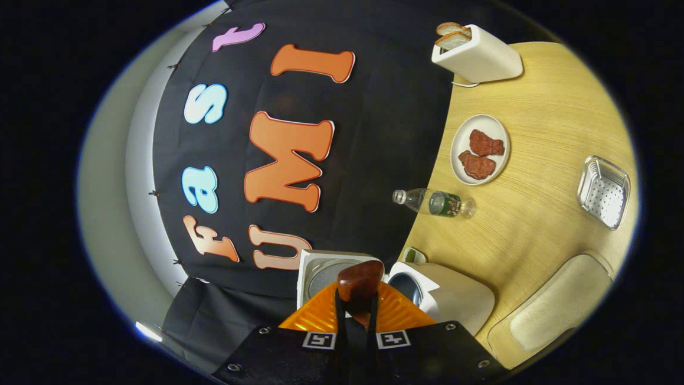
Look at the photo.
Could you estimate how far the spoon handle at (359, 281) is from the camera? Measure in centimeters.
9.7cm
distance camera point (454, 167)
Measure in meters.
0.485m
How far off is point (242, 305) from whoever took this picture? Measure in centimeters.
82.2cm
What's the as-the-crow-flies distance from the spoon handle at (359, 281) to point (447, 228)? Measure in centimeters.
53.2cm
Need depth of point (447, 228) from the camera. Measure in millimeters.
518mm
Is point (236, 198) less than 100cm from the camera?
yes
